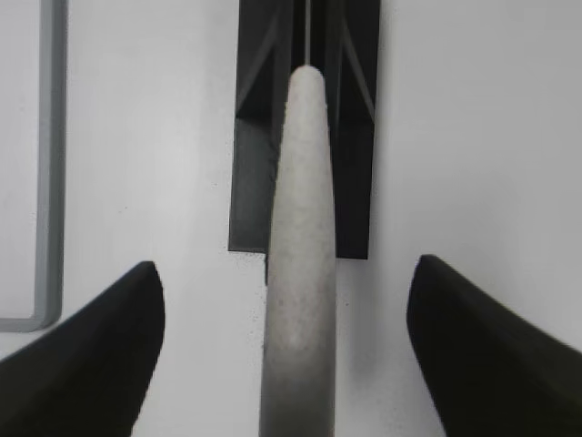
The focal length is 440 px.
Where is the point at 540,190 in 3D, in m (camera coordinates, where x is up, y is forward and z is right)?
(0.006, 0.254, 0.140)

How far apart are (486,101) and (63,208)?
247 millimetres

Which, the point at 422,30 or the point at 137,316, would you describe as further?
the point at 422,30

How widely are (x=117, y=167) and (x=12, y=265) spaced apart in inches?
3.06

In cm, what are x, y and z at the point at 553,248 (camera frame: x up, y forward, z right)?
(-2.6, 25.4, 14.7)

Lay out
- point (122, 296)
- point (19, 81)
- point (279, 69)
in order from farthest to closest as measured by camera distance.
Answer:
1. point (19, 81)
2. point (279, 69)
3. point (122, 296)

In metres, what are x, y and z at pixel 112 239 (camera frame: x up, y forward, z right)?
(-0.022, 0.255, -0.103)

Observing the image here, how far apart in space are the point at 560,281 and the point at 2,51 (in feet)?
1.105

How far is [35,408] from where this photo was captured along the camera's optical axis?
6.2 centimetres

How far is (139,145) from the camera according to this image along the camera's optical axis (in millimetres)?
255

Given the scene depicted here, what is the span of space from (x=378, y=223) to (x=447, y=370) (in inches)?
6.25

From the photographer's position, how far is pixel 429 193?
255 millimetres

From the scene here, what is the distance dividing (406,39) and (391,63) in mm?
16

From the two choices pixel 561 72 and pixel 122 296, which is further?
pixel 561 72

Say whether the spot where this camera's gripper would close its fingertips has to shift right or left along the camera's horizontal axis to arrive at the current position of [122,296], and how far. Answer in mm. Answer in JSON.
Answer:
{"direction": "left", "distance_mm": 35}

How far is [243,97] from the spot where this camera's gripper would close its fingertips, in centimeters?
12.3

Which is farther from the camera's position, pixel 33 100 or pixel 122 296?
pixel 33 100

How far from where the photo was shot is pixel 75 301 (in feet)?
0.839

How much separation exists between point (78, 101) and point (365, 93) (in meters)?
0.164

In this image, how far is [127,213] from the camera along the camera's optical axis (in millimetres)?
255

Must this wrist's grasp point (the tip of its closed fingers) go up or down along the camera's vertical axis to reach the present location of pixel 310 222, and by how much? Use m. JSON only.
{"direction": "up", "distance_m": 0.020}

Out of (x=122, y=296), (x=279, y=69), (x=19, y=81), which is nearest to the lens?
(x=122, y=296)

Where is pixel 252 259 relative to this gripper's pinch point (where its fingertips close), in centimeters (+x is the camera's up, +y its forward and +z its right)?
(-0.8, 13.4, -2.2)

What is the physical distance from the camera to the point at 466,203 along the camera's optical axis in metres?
0.255

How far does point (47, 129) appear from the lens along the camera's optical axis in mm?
248

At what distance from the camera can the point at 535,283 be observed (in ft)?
0.835

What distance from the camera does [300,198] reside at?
115 mm
